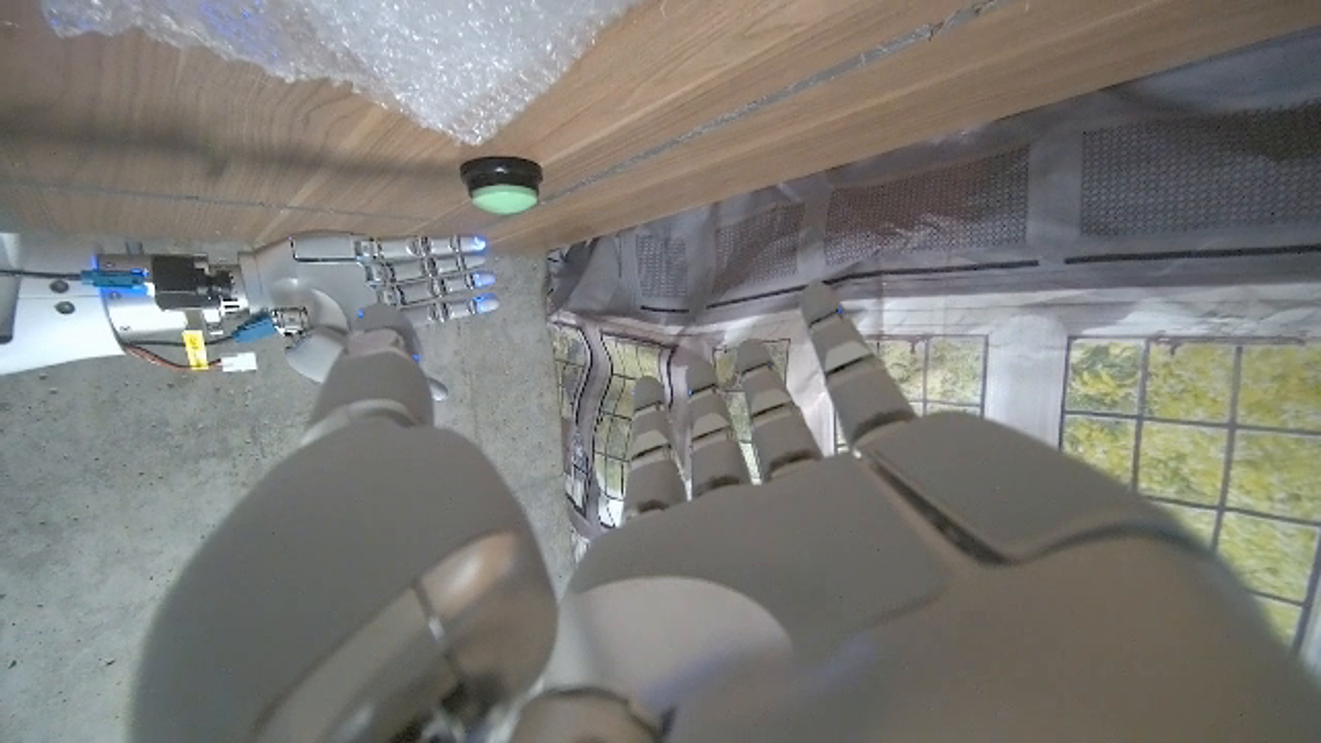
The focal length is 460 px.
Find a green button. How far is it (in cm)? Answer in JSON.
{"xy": [496, 197], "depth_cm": 49.6}
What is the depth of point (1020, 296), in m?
0.475
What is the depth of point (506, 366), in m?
1.065
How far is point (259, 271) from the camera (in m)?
0.387
